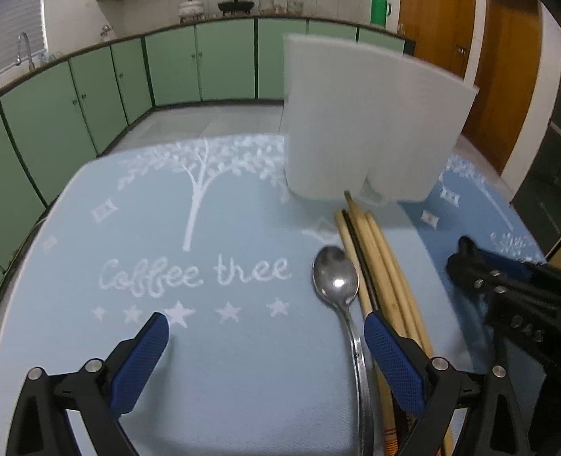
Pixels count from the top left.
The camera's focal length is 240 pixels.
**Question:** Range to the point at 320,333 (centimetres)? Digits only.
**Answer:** 12.1

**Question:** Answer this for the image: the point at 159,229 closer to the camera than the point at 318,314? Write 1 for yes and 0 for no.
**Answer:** 0

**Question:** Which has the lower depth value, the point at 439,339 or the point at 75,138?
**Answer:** point at 439,339

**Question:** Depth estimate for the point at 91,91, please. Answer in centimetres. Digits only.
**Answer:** 96.5

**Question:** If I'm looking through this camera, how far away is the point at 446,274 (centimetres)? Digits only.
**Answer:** 15.0

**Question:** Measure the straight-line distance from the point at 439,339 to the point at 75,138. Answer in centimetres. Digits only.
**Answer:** 162.9

